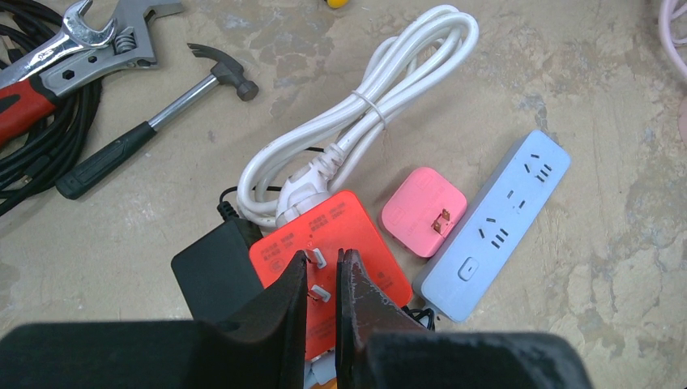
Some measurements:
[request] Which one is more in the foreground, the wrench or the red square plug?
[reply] The red square plug
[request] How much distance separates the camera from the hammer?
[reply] Approximately 272 millimetres
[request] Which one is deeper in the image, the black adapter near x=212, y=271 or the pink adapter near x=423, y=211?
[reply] The pink adapter
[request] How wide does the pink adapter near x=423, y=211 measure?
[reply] Approximately 55 millimetres
